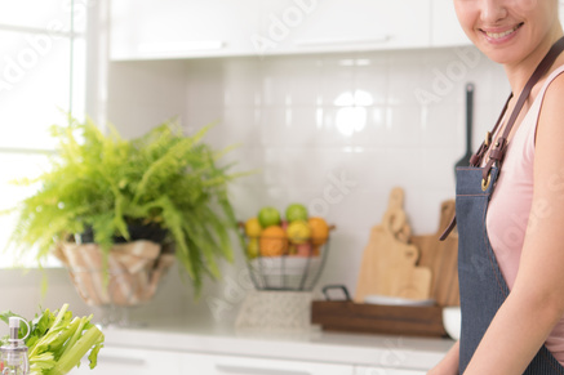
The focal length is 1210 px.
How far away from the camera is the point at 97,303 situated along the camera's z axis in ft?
11.8

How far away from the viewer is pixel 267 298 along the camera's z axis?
3.58 m

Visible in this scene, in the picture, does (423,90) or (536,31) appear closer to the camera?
(536,31)

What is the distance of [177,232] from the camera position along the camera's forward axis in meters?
3.47

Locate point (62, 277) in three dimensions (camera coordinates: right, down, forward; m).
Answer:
(-0.70, 0.29, 3.93)

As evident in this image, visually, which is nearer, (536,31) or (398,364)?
(536,31)

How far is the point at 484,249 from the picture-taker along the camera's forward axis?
1646mm

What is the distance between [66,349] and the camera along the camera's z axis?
1.44m

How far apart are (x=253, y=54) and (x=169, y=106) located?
0.63m

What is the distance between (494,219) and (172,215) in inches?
77.0

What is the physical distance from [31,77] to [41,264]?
66cm

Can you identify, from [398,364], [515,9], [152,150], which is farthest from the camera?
[152,150]

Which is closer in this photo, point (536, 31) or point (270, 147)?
point (536, 31)

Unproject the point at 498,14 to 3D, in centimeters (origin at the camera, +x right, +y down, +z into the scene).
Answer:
(28, -22, 155)

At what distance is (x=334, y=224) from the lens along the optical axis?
12.6ft

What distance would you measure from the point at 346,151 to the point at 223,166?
443 mm

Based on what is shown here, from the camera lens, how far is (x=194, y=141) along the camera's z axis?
362 centimetres

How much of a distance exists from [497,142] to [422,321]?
175 centimetres

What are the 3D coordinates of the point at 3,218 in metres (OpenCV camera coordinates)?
(-0.83, 0.09, 3.72)

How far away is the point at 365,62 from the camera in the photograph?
3805 millimetres

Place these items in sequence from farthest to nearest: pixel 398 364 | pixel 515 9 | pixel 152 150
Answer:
pixel 152 150 > pixel 398 364 > pixel 515 9

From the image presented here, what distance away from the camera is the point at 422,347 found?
3124 millimetres

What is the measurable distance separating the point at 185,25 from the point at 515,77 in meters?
2.26
